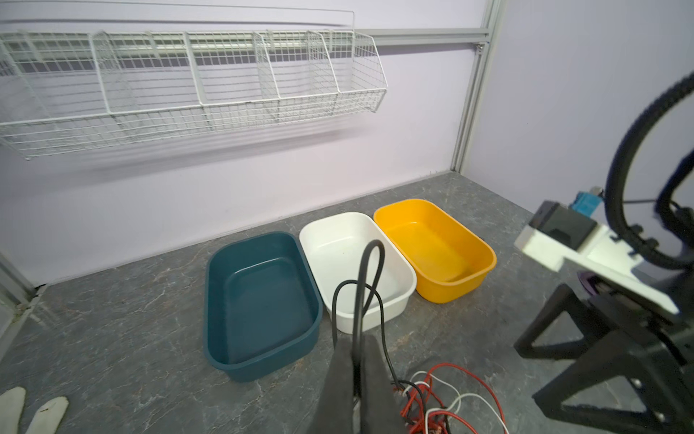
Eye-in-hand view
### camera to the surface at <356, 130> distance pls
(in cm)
Close to 68.7 cm.

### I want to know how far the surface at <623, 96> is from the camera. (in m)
Depth: 0.516 m.

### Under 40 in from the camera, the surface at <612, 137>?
yep

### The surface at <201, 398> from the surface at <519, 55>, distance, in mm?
Roughly 983 mm in a straight line.

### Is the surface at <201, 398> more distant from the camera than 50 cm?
nope

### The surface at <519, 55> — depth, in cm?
Close to 66.8 cm.

